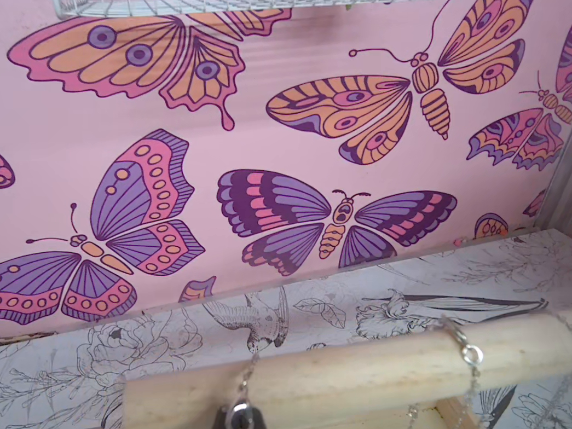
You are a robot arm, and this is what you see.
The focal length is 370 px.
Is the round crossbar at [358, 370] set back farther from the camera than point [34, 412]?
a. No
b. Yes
a.
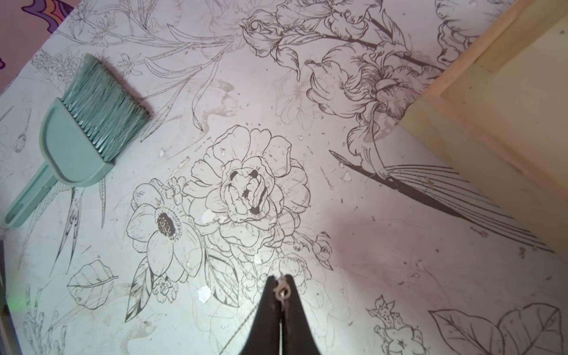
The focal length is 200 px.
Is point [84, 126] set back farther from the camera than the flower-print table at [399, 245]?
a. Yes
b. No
a.
